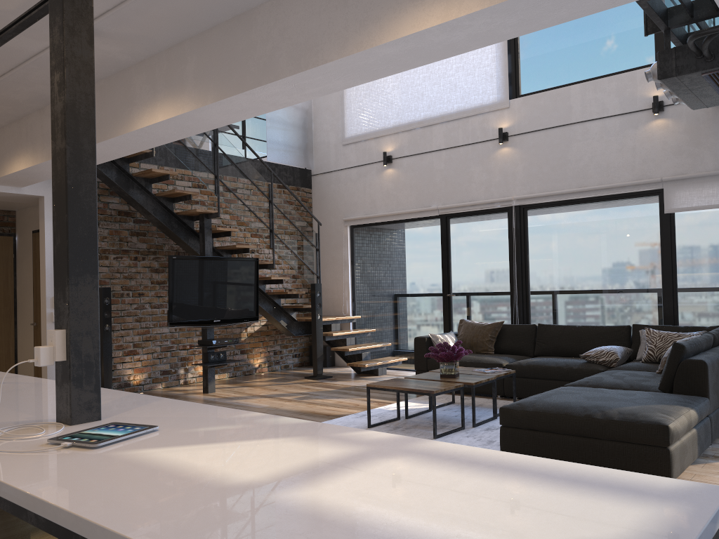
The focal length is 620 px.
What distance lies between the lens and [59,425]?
192cm

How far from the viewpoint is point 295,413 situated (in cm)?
563

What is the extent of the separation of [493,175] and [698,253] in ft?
7.87

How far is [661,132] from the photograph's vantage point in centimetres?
628

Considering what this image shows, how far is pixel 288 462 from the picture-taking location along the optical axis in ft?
4.71

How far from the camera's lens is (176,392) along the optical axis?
7.04 m

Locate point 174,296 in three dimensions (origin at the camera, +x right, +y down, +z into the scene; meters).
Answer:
(-1.92, 0.18, 6.46)

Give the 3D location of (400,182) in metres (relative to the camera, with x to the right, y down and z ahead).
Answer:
(0.55, -1.30, 8.37)

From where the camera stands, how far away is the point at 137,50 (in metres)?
3.97

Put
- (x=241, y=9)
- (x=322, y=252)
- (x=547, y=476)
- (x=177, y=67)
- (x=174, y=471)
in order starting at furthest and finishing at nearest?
(x=322, y=252)
(x=177, y=67)
(x=241, y=9)
(x=174, y=471)
(x=547, y=476)

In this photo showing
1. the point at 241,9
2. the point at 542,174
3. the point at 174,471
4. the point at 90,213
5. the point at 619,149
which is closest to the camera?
the point at 174,471

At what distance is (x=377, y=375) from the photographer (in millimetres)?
7964

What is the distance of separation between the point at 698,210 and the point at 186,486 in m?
6.12

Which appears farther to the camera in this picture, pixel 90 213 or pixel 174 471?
pixel 90 213

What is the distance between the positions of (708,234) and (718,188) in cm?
46

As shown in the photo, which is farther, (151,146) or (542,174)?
(542,174)

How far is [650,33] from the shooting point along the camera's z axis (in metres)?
4.26

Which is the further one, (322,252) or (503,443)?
(322,252)

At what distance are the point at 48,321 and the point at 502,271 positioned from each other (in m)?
5.07

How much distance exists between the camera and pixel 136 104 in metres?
4.19

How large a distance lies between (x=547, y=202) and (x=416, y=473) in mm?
6262

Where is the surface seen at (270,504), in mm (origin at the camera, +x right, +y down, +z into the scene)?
(-164, 417, 1148)

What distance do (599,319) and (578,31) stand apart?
3182 millimetres
